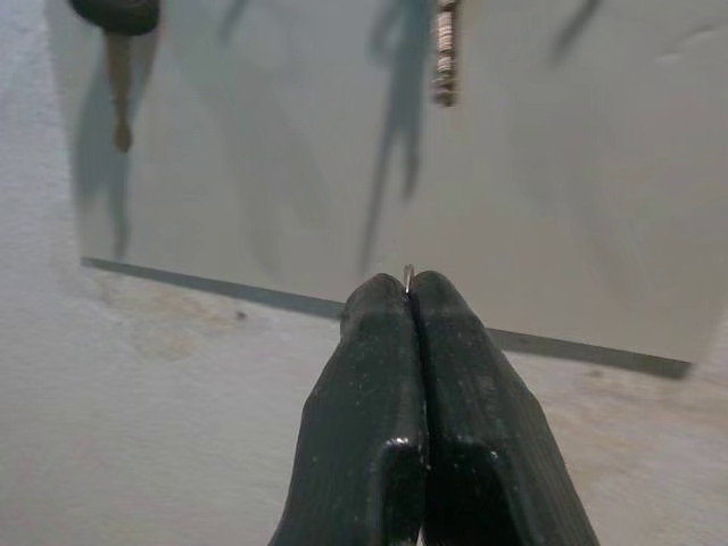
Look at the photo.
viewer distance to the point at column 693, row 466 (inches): 8.1
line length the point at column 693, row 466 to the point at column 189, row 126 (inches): 10.7
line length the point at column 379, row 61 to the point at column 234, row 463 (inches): 9.1
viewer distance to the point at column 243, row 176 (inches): 8.1
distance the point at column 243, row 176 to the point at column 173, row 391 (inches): 5.4
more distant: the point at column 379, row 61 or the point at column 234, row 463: point at column 234, row 463
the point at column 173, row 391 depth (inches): 10.4
